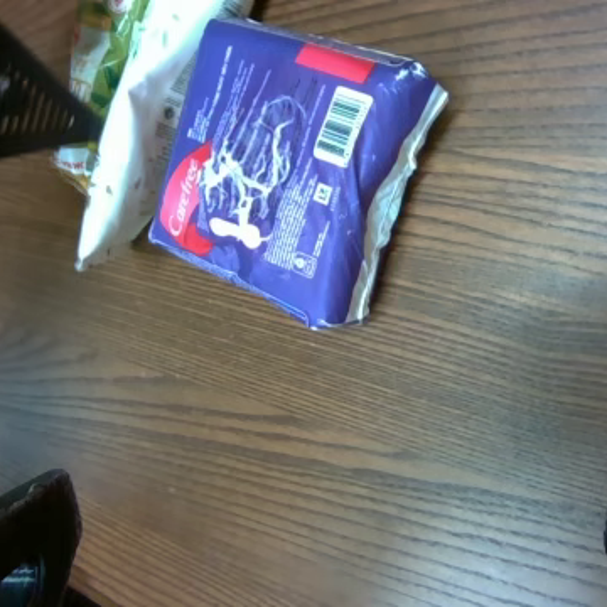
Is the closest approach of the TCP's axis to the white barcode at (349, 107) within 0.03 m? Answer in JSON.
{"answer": false}
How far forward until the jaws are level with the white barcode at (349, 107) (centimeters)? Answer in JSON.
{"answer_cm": 18.3}
